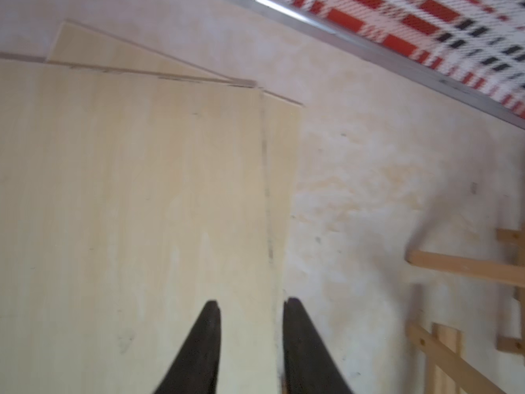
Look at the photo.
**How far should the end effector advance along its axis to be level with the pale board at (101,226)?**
about 148 millimeters

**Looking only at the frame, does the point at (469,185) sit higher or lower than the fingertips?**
higher

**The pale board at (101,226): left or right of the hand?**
left

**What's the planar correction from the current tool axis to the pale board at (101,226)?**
147 millimeters left; 84 millimeters down

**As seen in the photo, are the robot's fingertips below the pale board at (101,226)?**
yes

